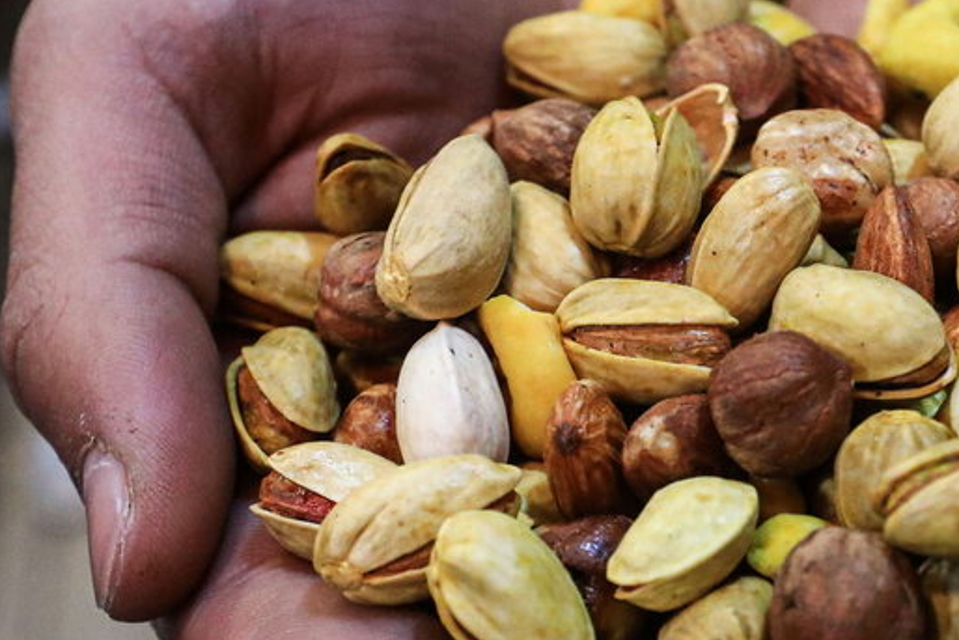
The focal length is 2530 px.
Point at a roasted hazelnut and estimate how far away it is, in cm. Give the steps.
Position in the image: (782, 403)
Opposite edges: (765, 476), (797, 336)
Size in pixels = sqrt((797 - 765)**2 + (476 - 336)**2) = 144 px
Real size ~ 1.5 cm
Distance = focal length * real size / size in pixels = 2530 * 1.5 / 144 = 26.4 cm
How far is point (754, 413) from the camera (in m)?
0.262
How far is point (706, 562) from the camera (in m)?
0.256
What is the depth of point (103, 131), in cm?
27.7
